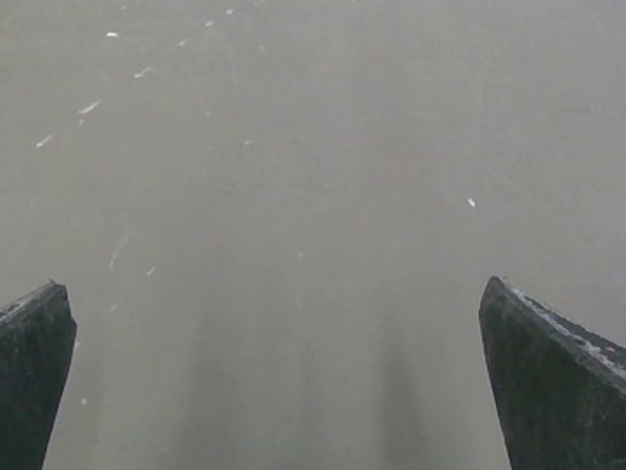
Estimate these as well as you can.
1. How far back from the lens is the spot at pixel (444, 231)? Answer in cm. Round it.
approx. 25 cm
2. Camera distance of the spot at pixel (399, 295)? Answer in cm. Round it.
approx. 23 cm
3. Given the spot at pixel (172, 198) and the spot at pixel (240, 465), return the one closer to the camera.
the spot at pixel (240, 465)
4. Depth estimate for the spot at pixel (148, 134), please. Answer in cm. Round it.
approx. 27 cm
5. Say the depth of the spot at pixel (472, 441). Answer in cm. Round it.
approx. 21 cm
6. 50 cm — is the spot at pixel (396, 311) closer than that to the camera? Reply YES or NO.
YES
